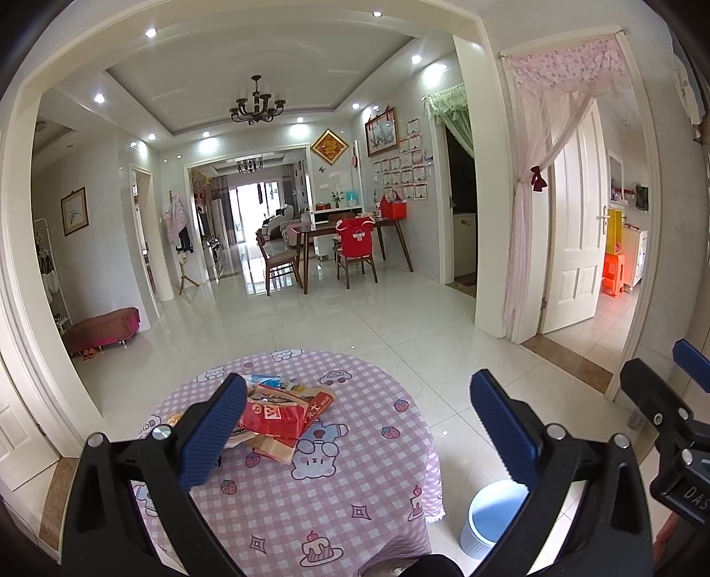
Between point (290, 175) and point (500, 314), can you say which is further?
point (290, 175)

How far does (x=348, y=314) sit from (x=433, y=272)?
1247 mm

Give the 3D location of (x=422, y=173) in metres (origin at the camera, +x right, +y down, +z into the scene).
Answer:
(0.747, -1.394, 2.809)

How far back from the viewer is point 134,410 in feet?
4.245

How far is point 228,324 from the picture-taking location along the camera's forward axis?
250.8 centimetres

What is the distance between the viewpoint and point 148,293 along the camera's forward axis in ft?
8.561

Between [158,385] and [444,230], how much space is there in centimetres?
305.0

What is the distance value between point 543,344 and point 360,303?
5.634 feet

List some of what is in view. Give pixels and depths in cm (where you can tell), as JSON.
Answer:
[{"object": "bin", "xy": [493, 519]}, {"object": "pink checked cloth", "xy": [311, 488], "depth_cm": 30.6}, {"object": "red bench", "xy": [102, 329]}]

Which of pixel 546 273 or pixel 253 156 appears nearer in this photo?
pixel 546 273

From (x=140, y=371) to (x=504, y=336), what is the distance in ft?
9.756

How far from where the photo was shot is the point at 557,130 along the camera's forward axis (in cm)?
102.7

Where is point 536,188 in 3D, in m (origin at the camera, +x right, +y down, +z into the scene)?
(1.057, -0.640, 1.264)

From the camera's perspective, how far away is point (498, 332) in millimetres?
1802

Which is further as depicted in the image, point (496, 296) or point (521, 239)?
point (496, 296)

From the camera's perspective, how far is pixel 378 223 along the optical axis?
3.237 m

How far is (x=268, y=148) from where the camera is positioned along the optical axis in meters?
3.912

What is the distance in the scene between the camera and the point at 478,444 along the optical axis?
101.8 cm
